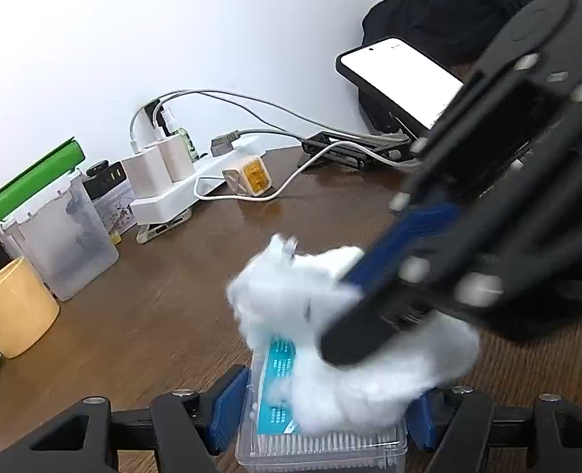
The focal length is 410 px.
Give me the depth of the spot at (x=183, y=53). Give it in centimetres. 67.9 centimetres.
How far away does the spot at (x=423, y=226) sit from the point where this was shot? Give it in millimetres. That's 117 millimetres.
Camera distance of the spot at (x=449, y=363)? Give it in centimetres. Close to 10.4 centimetres.
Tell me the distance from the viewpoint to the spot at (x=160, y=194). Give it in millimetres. That's 468 millimetres.
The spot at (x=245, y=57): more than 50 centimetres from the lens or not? Yep
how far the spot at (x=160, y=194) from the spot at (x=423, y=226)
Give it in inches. Approximately 15.9 inches.
